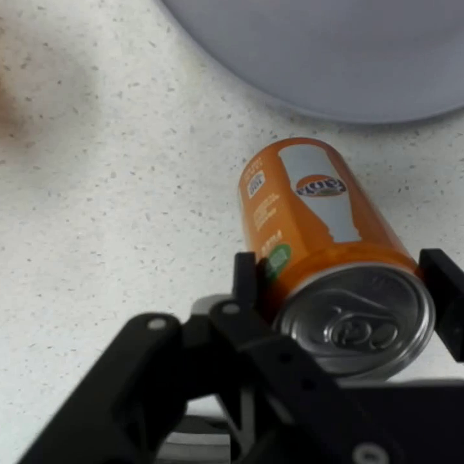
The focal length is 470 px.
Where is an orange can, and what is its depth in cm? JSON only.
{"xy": [347, 300], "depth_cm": 14.7}
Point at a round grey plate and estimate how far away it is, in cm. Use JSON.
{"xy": [376, 62], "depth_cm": 24.0}
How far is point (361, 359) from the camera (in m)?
0.157
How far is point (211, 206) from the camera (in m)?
0.273
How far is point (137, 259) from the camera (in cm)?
28.4
